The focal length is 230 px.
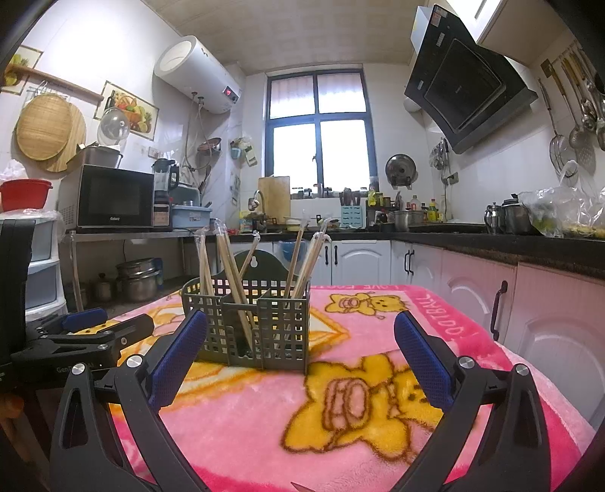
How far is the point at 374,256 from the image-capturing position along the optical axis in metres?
1.504

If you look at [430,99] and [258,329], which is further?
[430,99]

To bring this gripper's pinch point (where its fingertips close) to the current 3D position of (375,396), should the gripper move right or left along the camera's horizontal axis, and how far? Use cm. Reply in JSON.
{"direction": "right", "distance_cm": 8.5}

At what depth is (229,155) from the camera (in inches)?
78.42

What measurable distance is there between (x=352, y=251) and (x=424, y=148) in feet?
4.415

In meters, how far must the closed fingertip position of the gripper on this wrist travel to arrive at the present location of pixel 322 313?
0.401

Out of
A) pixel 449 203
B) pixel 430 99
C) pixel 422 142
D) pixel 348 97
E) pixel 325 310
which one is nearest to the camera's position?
pixel 325 310

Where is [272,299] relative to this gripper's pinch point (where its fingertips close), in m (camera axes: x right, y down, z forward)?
(-0.035, 0.026, 0.147)

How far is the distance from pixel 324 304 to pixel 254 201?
1429 mm

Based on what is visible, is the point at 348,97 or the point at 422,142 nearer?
the point at 422,142

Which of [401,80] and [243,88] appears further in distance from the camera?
[243,88]

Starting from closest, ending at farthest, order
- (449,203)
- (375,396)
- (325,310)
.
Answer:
(375,396)
(325,310)
(449,203)

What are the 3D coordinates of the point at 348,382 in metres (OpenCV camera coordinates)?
(0.060, 0.166, 0.251)

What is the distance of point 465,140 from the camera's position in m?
1.061

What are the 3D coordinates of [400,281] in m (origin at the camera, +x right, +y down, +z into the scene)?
(0.586, 0.190, 1.265)

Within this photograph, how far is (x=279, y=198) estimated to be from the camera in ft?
7.038

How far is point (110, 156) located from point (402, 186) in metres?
2.172

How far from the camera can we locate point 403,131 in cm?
192.5

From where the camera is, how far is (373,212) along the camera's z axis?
6.359 ft

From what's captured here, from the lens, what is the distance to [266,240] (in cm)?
164.3

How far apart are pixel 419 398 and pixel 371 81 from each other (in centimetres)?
277.7

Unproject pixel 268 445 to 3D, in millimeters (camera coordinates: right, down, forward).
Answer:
(-28, 176, 151)

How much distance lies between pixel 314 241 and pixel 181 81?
1848 millimetres

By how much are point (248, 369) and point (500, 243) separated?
49.3 centimetres

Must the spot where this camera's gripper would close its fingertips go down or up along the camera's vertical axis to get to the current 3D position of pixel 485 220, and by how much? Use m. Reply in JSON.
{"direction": "up", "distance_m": 0.160}

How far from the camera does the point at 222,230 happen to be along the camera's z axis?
0.331 meters

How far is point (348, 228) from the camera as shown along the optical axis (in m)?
1.992
